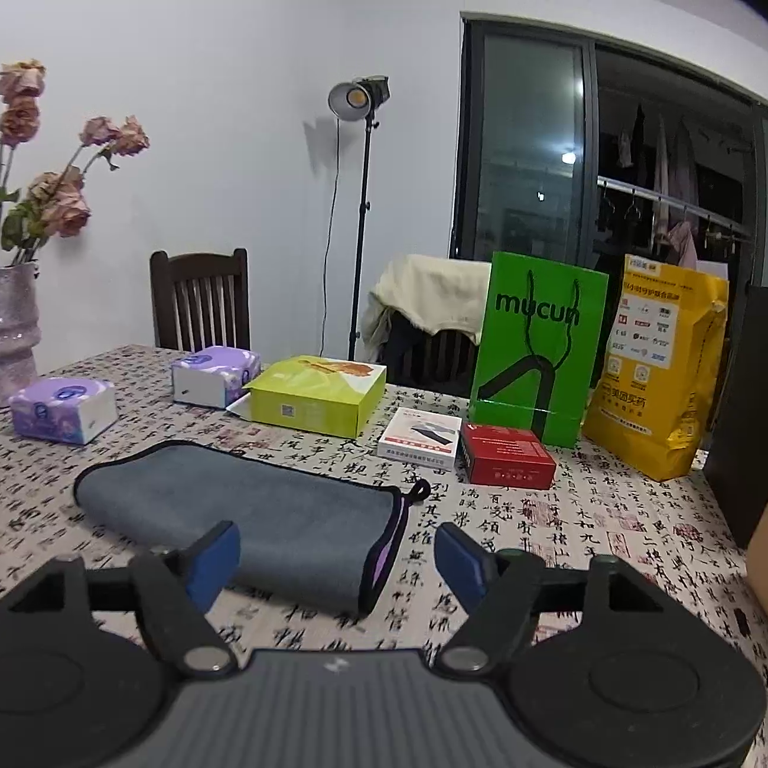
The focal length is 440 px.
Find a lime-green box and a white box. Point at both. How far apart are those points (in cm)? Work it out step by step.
Lime-green box: pixel (308, 393), depth ≈ 58.7 cm
White box: pixel (423, 438), depth ≈ 54.7 cm
Gap across the image ≈ 15.9 cm
Depth gap = 58.7 - 54.7 = 4.0 cm
Straight-line distance = √(gap across the image² + depth gap²) = √(15.9² + 4.0²) = 16.4 cm
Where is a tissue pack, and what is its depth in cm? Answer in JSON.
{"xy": [52, 409], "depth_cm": 47.5}
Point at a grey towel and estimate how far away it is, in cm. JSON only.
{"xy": [318, 540], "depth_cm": 33.3}
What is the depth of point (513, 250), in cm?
188.7
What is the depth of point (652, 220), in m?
2.234
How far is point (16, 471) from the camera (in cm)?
42.4
